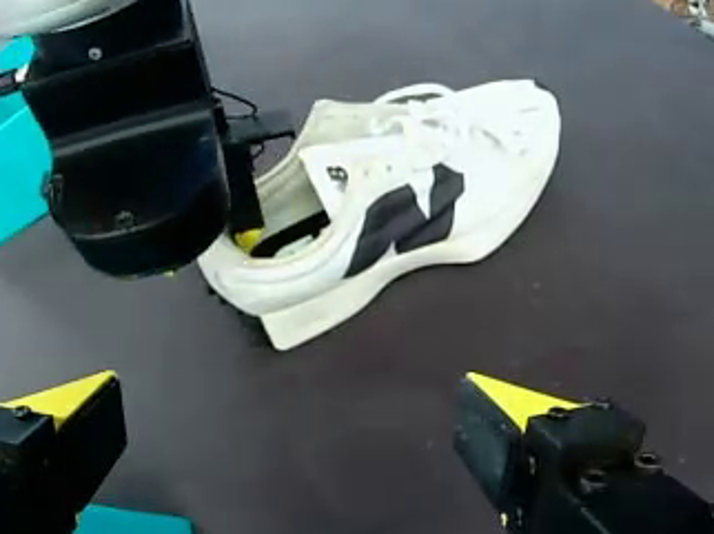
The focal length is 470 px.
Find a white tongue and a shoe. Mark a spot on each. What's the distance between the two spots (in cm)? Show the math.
White tongue: at (333, 165), depth ≈ 28.7 cm
Shoe: at (402, 182), depth ≈ 28.0 cm
Difference across the image ≈ 4.3 cm
Depth difference = 28.7 − 28.0 = 0.7 cm
Straight-line distance = √(difference across the image² + depth difference²) = √(4.3² + 0.7²) = 4.4 cm
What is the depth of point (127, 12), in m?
0.14
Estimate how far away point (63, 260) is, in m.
0.49
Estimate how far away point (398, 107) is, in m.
0.31
